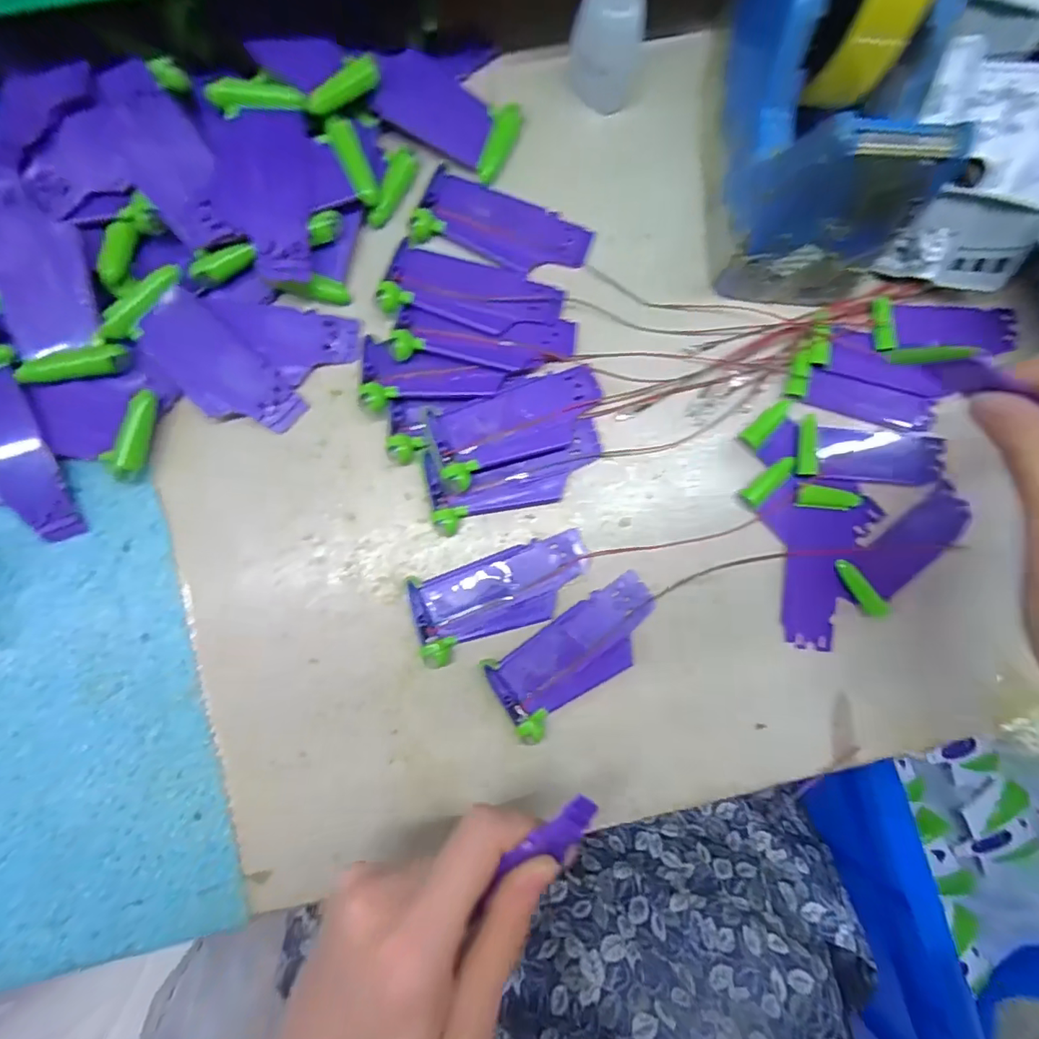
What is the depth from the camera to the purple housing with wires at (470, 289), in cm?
26.9
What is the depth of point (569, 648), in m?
0.25
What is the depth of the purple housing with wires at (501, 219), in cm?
27.5
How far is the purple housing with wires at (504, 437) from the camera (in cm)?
26.2
